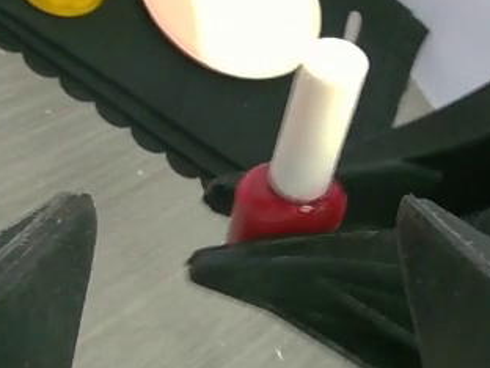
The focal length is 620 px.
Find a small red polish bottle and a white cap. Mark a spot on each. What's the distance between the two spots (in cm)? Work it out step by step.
Small red polish bottle: pixel (288, 195), depth ≈ 16.6 cm
White cap: pixel (330, 76), depth ≈ 13.7 cm
Difference across the image ≈ 3.0 cm
Depth difference = 16.6 - 13.7 = 2.9 cm
Straight-line distance = sqrt(difference across the image^2 + depth difference^2) = sqrt(3.0^2 + 2.9^2) = 4.2 cm
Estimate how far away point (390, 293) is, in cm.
17.1
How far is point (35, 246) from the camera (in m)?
0.108
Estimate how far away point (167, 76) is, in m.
0.567
